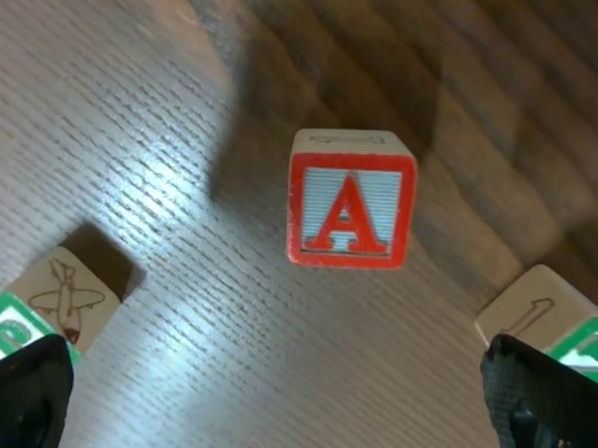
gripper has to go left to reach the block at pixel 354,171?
No
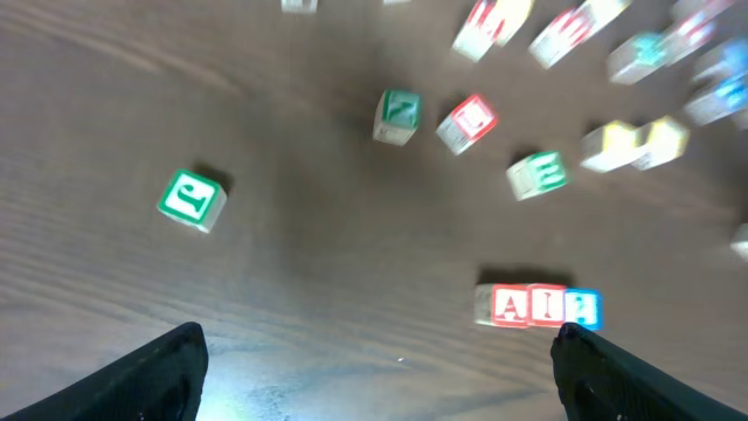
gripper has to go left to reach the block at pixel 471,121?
No
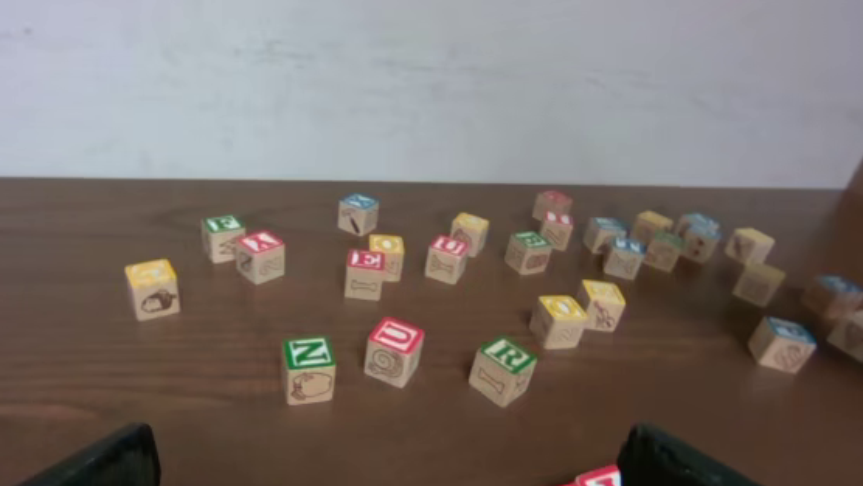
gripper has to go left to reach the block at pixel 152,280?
Yes
